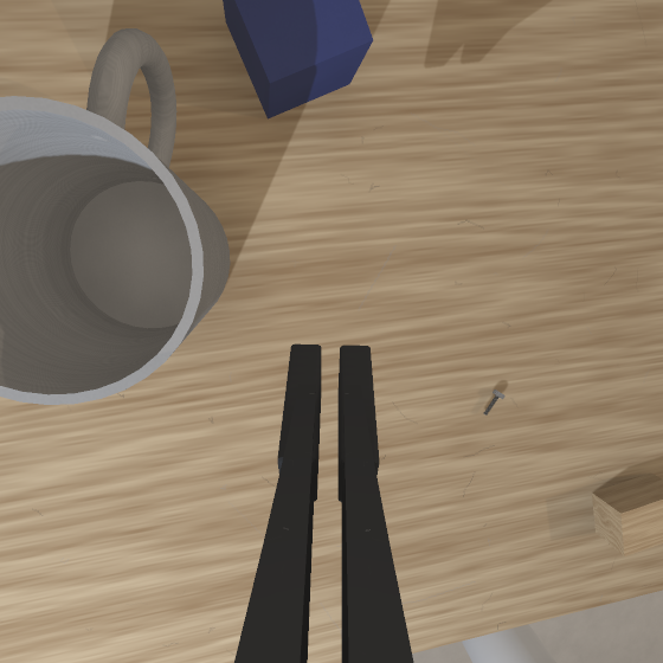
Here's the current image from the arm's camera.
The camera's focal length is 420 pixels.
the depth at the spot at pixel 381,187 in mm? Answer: 227 millimeters.
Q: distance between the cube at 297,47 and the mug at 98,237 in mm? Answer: 126 millimeters.
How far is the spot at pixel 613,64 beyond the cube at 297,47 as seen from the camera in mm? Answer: 70 millimeters.
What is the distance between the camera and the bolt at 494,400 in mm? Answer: 258 millimeters.
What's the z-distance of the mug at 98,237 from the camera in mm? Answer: 205 millimeters.
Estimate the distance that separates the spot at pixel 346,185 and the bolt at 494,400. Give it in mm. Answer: 155 millimeters.
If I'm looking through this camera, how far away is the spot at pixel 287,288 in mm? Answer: 229 millimeters.
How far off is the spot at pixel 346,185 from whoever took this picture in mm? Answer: 224 millimeters.
